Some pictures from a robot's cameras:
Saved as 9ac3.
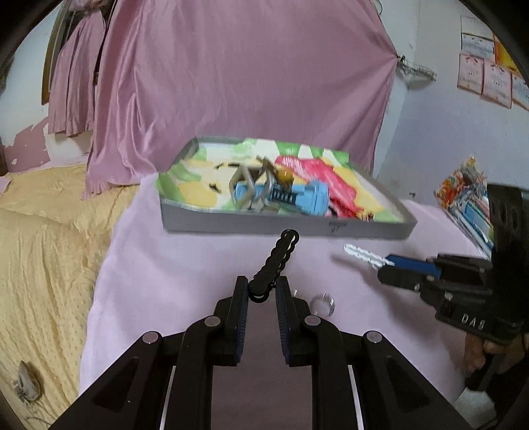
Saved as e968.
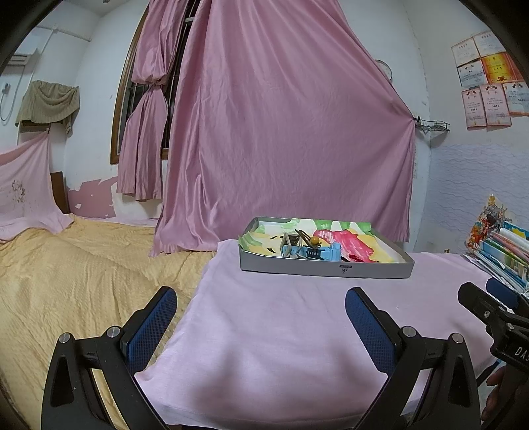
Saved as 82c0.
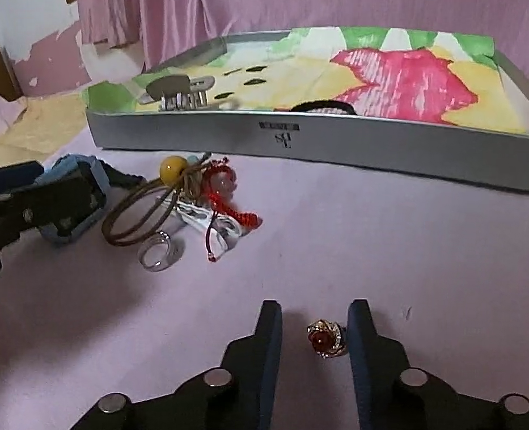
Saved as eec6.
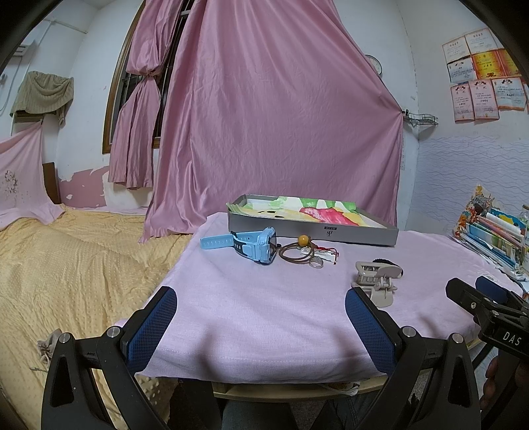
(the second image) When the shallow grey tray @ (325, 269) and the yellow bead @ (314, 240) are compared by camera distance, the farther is the yellow bead.
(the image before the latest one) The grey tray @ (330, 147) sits 18.9 centimeters from the camera.
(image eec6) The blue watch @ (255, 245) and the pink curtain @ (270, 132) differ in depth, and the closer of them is the blue watch.
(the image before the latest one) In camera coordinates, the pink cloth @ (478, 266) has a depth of 13.1 centimeters.
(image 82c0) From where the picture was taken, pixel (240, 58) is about 40.1 centimeters away.
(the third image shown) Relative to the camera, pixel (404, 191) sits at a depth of 17.4 centimeters.
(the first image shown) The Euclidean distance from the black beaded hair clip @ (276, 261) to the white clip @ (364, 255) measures 9.0 centimeters.
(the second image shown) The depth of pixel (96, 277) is 64.8 centimeters.
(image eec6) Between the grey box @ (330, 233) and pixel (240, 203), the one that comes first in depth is the grey box @ (330, 233).
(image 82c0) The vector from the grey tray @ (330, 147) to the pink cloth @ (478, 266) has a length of 10.1 centimeters.
